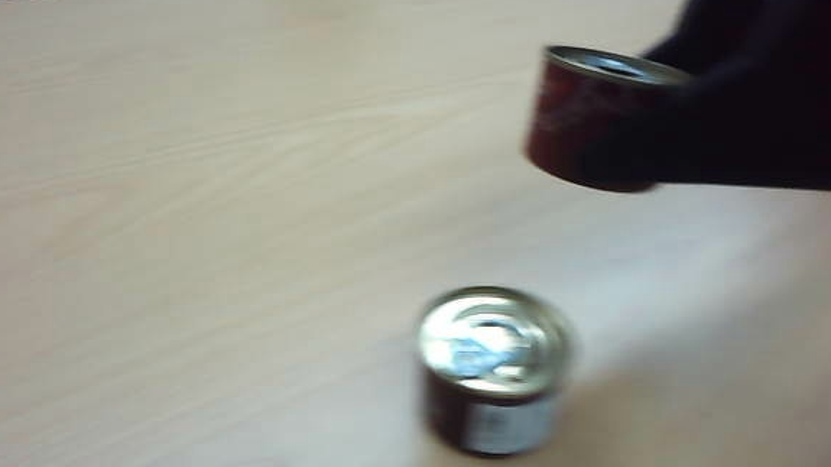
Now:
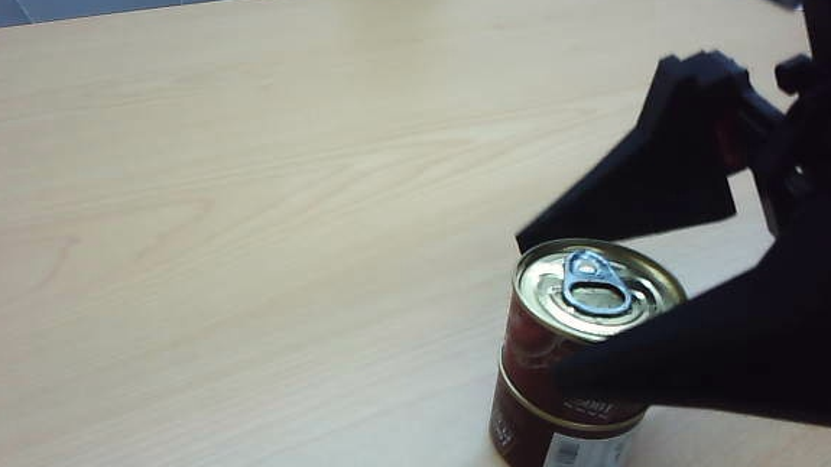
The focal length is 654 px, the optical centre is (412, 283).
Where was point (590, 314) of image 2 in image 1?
moved
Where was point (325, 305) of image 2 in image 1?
[251, 288]
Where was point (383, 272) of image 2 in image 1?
[311, 252]
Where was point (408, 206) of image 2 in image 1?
[336, 184]
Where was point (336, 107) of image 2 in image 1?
[260, 86]
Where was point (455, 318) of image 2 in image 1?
[385, 295]
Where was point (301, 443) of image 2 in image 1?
[227, 428]
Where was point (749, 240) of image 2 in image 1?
[669, 206]
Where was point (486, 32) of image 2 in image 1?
[413, 7]
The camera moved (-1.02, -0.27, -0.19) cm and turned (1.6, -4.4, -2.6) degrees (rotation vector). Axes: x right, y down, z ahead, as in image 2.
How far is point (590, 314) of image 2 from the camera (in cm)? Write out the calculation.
Match in image 1: it moved, so can't triangulate
Depth: about 19.8 cm
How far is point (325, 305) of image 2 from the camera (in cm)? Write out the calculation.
Match in image 1: (251, 288)
Lens distortion: small
Corrected for the turn = (251, 288) rotated by (-1.6, 4.4, 2.6) degrees = (303, 300)
Disparity in x = 303 - 325 = -22 px
Pixels from centre = 303 - 412 = -109 px
Depth = (focal length * move right - pixels from centre * move ahead) / disparity = (654 * (-1.02) - (-109) * (-0.19)) / (-22) = (-667.08 - 20.71) / (-22) = -687.79 / (-22) = 31.3 cm
